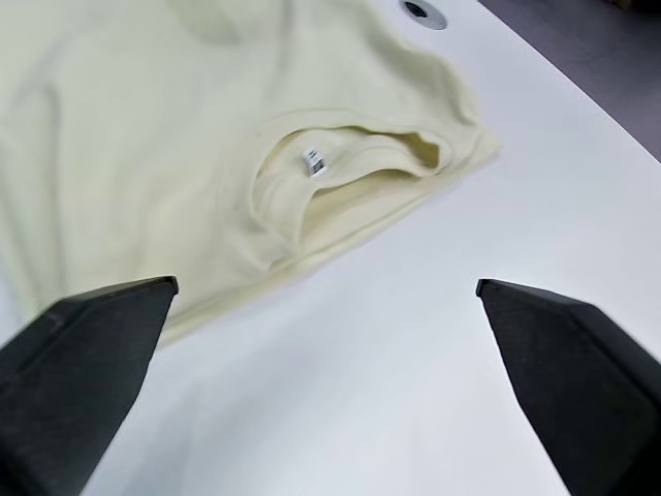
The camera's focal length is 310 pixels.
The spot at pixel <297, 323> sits 7.1 in from the camera.
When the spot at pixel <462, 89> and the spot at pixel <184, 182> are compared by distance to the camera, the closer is the spot at pixel <184, 182>.
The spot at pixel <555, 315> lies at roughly 2.6 in from the camera.
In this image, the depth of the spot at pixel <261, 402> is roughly 6.2 in.
